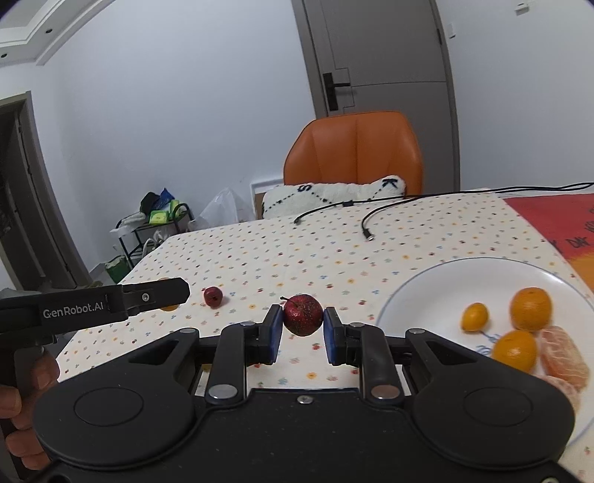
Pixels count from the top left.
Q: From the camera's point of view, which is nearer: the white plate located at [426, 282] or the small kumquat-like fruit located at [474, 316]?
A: The small kumquat-like fruit.
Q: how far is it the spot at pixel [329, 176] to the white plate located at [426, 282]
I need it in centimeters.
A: 74.5 cm.
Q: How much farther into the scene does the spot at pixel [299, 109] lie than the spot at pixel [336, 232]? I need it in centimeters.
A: 108.6 cm.
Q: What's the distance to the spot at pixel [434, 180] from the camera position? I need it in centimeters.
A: 163.6 cm.
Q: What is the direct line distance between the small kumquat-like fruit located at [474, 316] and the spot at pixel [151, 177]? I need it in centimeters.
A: 213.6 cm.
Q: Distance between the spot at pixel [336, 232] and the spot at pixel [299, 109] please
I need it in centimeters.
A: 134.9 cm.
